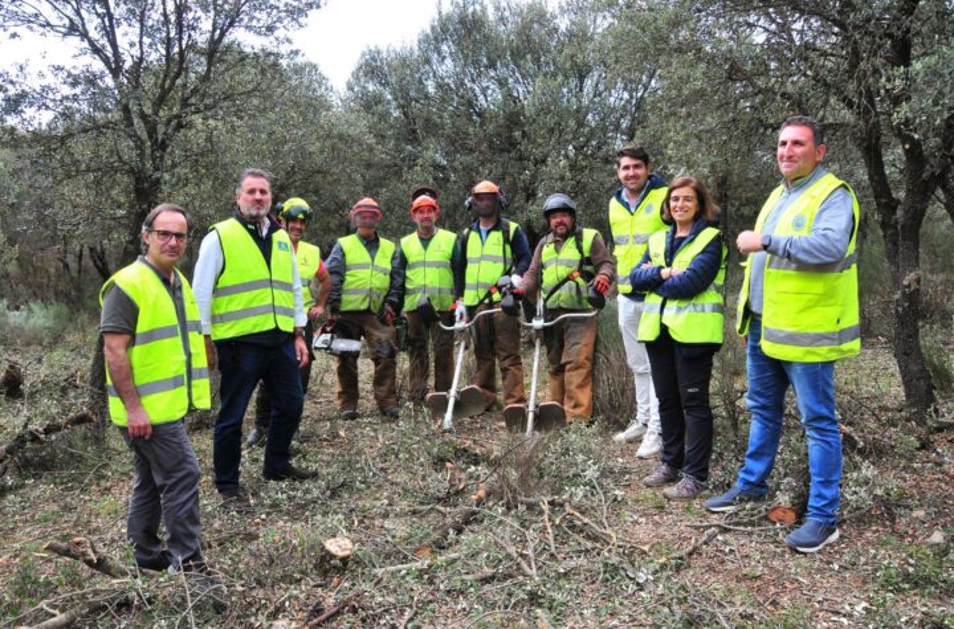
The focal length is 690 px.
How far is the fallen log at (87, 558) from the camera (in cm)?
314.6
